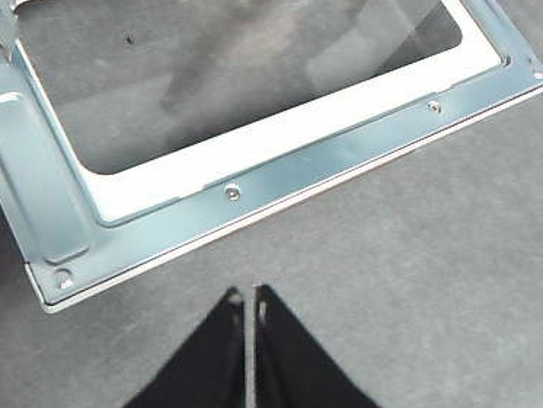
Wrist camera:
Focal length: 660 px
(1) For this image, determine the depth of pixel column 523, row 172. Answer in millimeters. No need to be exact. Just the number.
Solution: 391
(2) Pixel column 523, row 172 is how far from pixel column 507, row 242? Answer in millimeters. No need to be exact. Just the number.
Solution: 49
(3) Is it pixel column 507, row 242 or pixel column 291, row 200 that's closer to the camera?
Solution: pixel column 291, row 200
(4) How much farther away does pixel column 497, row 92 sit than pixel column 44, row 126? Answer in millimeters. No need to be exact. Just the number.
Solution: 101
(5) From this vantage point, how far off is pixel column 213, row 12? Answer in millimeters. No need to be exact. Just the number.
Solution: 354
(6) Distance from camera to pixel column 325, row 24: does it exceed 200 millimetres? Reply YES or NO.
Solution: YES.
